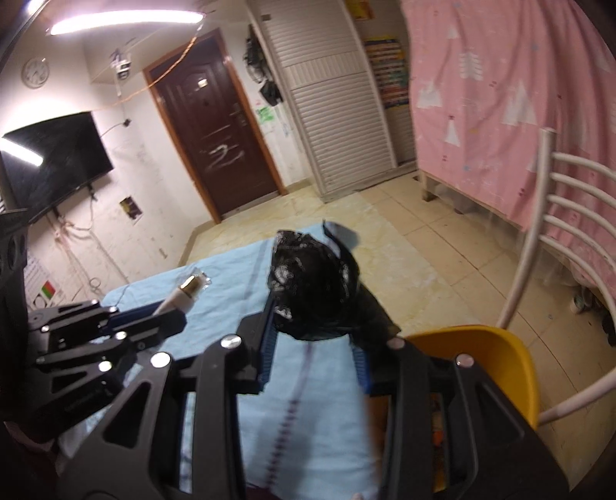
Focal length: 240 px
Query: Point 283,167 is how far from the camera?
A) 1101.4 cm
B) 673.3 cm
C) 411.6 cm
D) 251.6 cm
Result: D) 251.6 cm
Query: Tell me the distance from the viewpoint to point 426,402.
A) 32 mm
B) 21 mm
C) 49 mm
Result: C) 49 mm
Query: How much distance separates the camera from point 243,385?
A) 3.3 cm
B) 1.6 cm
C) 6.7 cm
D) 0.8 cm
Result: C) 6.7 cm
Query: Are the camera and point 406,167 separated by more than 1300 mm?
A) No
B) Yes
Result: B) Yes
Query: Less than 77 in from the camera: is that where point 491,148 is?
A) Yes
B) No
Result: A) Yes
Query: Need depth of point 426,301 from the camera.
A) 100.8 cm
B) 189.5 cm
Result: A) 100.8 cm
